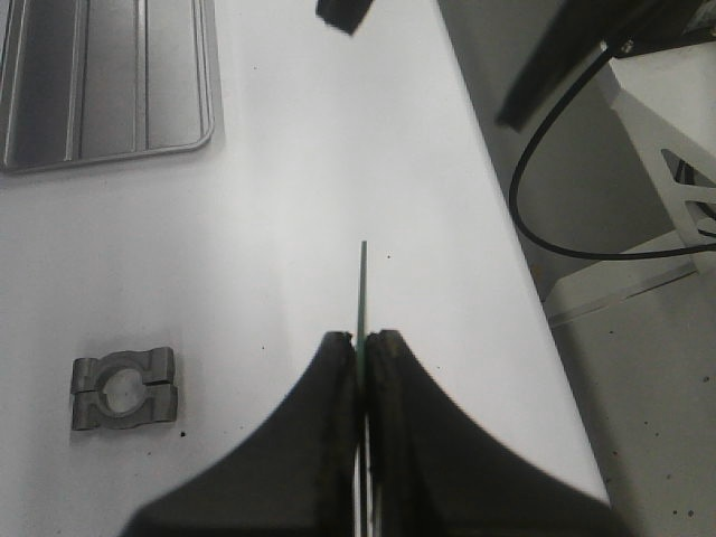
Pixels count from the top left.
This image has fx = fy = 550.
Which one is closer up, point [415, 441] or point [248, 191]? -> point [415, 441]
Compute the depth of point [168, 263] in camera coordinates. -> about 0.339 m
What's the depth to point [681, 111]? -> about 0.388 m
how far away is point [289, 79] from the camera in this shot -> about 0.401 m
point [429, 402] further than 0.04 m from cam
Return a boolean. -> true
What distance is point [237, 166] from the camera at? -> about 0.370 m
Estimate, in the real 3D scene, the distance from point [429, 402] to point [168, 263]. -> about 0.281 m
